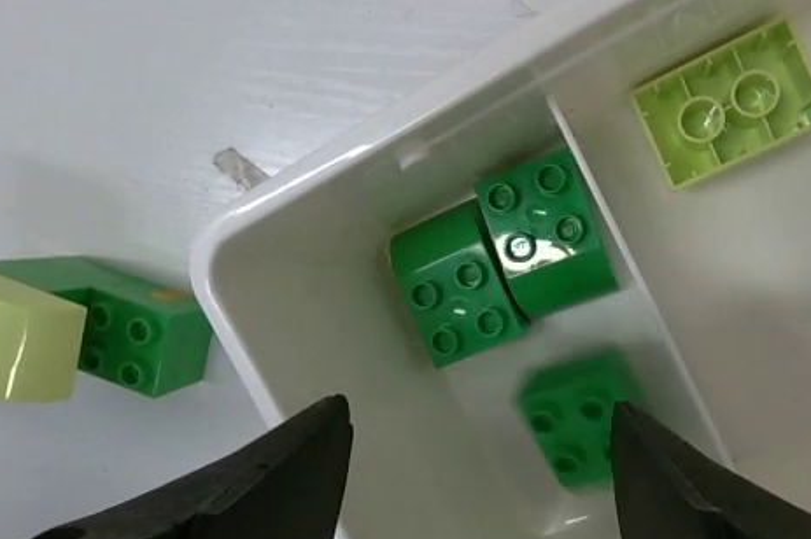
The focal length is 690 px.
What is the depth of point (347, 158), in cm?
14.9
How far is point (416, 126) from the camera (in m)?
0.147
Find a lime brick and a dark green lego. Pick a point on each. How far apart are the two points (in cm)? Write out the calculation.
Lime brick: pixel (4, 340), depth ~ 20.3 cm
Dark green lego: pixel (542, 219), depth ~ 20.7 cm
Gap across the image ~ 16.5 cm
Depth gap = 20.7 - 20.3 = 0.4 cm
Distance = sqrt(gap across the image**2 + depth gap**2) = sqrt(16.5**2 + 0.4**2) = 16.5 cm
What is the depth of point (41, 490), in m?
0.289
